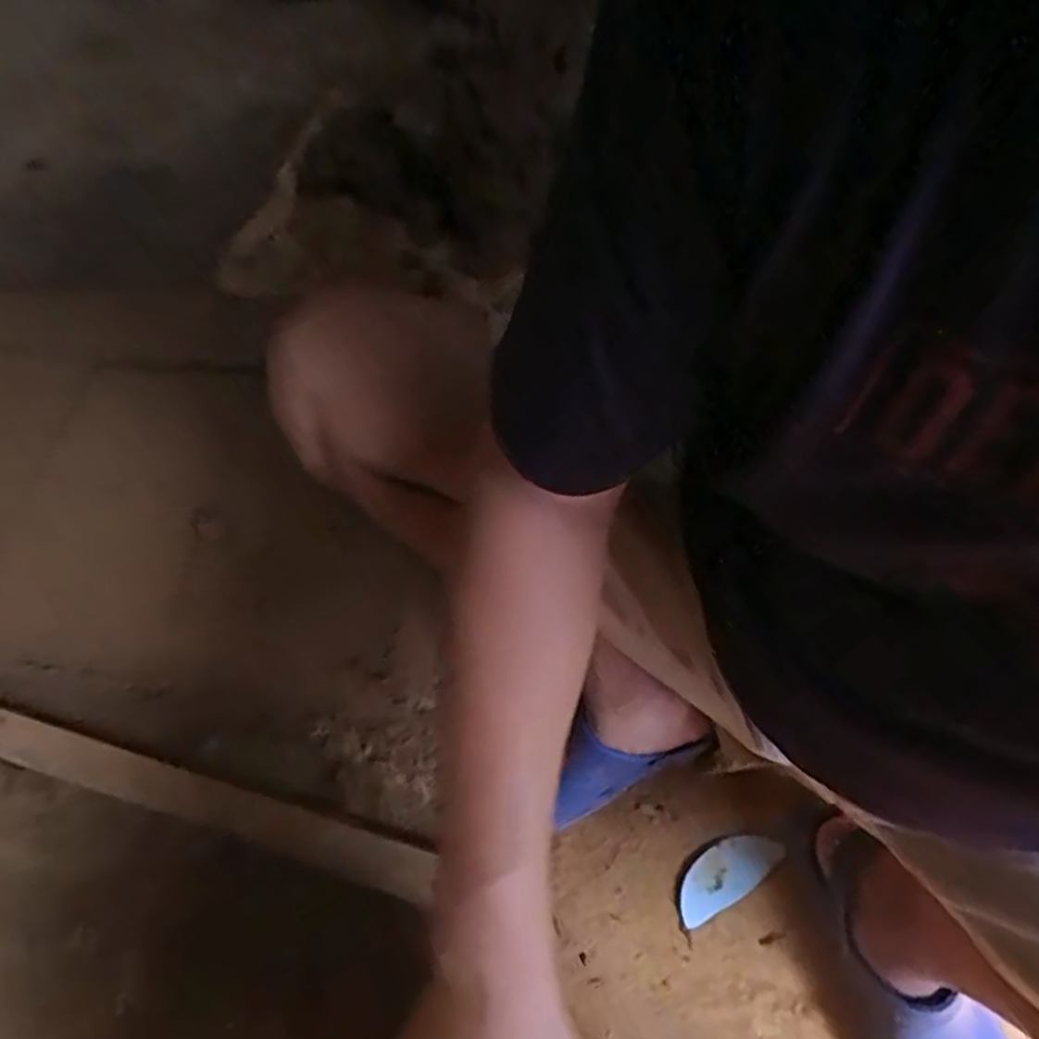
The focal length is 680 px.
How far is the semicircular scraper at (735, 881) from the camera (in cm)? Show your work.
Edge pixels: (679, 917), (783, 844)
Real size ~ 12.4 cm
Size in the image = sqrt((783 - 679)**2 + (917 - 844)**2) = 127 px
Depth = focal length * real size / size in the image = 680 * 12.4 / 127 = 66.4 cm
